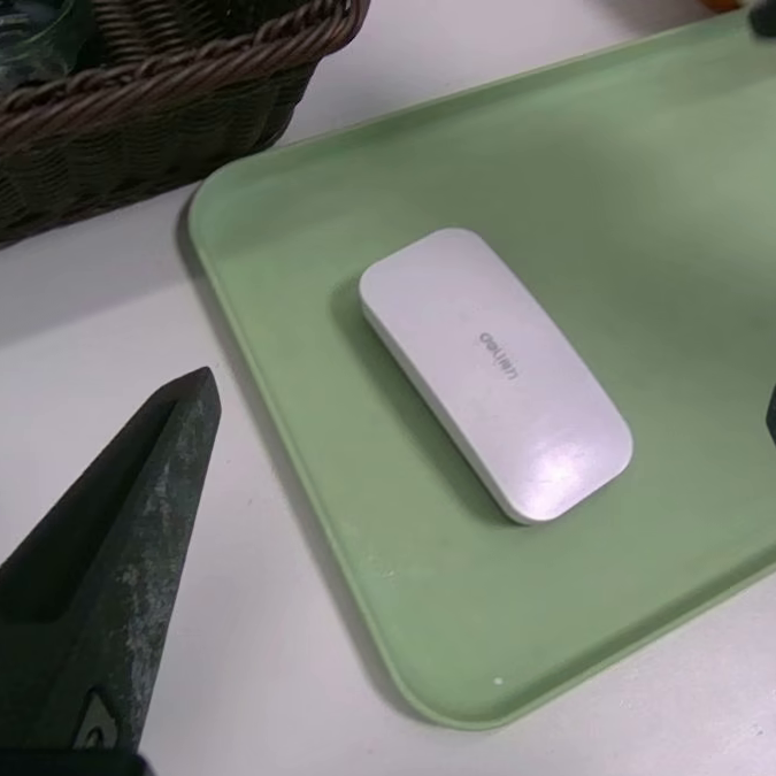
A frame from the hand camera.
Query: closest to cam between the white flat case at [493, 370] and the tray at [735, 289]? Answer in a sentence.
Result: From the camera's viewpoint, the closer of the white flat case at [493, 370] and the tray at [735, 289] is the white flat case.
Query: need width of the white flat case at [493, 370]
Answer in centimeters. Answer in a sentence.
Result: The physical width of the white flat case at [493, 370] comes out to 6.3 centimeters.
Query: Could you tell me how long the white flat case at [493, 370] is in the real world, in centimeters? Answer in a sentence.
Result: Tip to tip, the white flat case at [493, 370] measures about 12.9 centimeters.
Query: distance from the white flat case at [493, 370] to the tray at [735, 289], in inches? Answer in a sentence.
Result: A straight line from the white flat case at [493, 370] to the tray at [735, 289] would be 5.8 inches long.
